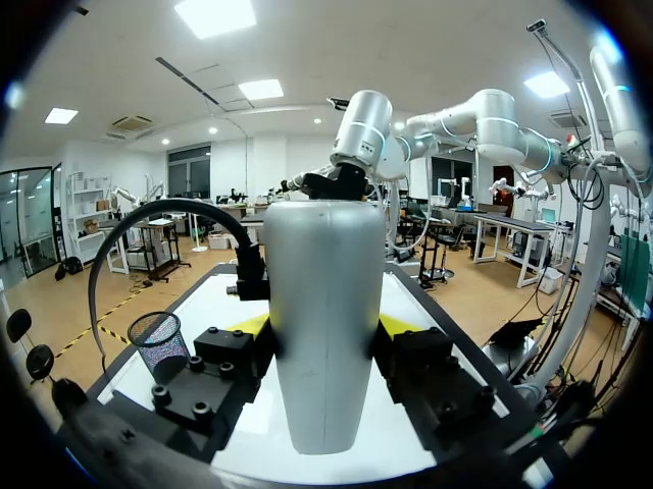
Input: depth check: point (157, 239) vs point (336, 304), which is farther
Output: point (157, 239)
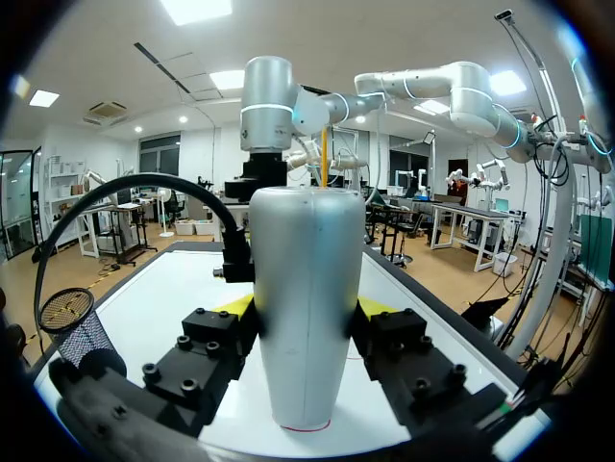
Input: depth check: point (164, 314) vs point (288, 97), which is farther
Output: point (288, 97)
